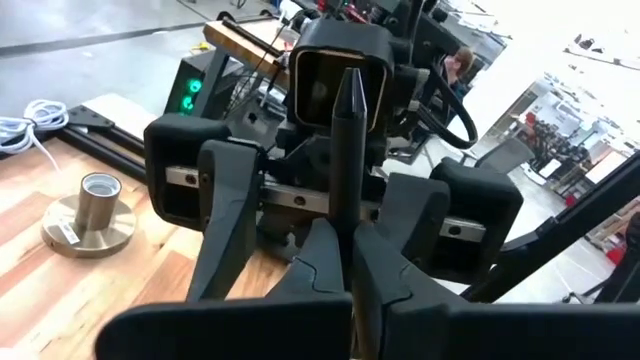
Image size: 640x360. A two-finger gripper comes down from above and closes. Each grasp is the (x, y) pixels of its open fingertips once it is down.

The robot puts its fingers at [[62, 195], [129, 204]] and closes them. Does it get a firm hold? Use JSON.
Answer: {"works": true}

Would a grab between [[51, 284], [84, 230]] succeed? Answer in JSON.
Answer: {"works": false, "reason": "finger_hits_object"}

